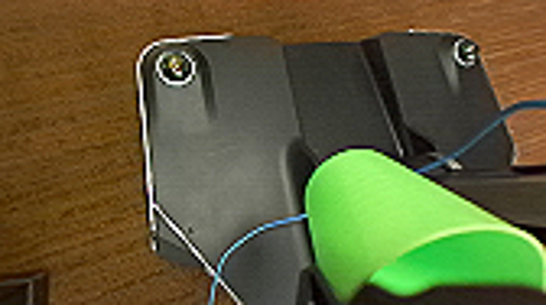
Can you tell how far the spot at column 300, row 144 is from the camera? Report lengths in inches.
About 17.3in from the camera.
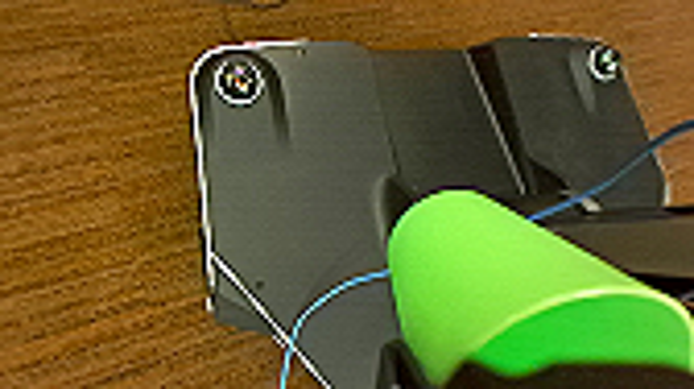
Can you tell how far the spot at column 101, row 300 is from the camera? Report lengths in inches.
About 24.5in from the camera.
